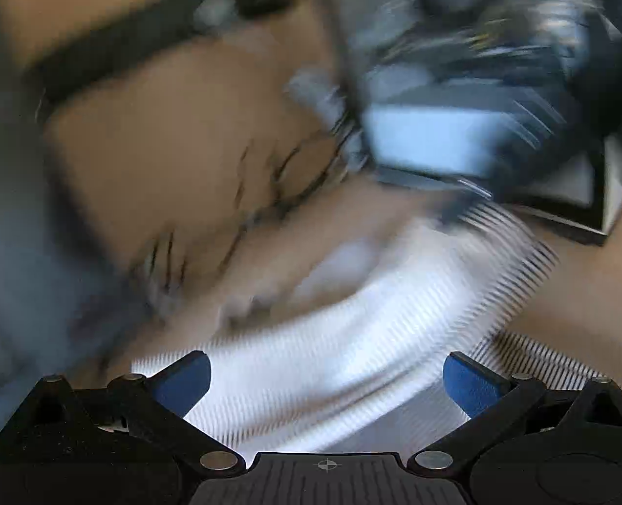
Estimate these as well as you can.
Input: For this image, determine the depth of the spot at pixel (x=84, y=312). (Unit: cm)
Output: 25.5 cm
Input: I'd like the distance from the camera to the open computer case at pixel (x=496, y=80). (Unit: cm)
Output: 27.4 cm
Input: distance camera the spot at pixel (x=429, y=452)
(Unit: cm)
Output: 6.1 cm
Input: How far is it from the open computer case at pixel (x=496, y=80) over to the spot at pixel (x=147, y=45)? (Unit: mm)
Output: 405 mm
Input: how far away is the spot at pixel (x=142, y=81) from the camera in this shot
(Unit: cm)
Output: 40.0 cm
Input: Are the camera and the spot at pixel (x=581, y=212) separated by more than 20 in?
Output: nope
